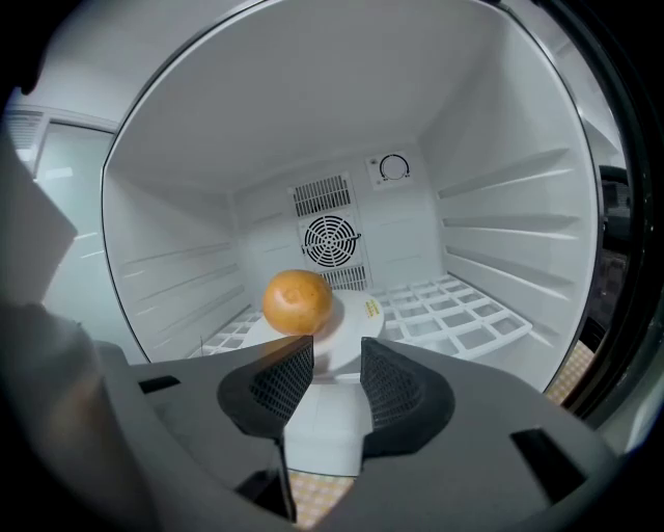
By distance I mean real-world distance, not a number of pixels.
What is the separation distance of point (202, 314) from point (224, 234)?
0.458 feet

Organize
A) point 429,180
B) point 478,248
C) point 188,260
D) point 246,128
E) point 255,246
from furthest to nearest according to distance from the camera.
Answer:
point 255,246 → point 429,180 → point 188,260 → point 478,248 → point 246,128

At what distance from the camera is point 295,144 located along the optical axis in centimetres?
16.7

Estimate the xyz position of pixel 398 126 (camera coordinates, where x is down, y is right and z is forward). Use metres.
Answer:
(-0.173, 0.082, 0.152)

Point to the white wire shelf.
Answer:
[457, 311]

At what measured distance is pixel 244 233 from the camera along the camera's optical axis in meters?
0.27

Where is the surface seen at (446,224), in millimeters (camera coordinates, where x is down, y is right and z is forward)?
(-56, 164, 195)

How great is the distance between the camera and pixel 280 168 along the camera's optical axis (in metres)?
0.22

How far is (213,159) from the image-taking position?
0.14m

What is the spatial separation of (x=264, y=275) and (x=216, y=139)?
224 millimetres

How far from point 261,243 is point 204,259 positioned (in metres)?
0.10

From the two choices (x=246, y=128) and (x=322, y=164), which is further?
(x=322, y=164)

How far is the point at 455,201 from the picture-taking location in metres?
0.16

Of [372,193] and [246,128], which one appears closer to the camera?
[246,128]

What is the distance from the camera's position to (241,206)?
0.845 feet

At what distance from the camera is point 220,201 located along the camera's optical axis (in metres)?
0.23

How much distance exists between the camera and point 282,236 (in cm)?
26.0

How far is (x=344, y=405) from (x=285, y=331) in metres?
0.21
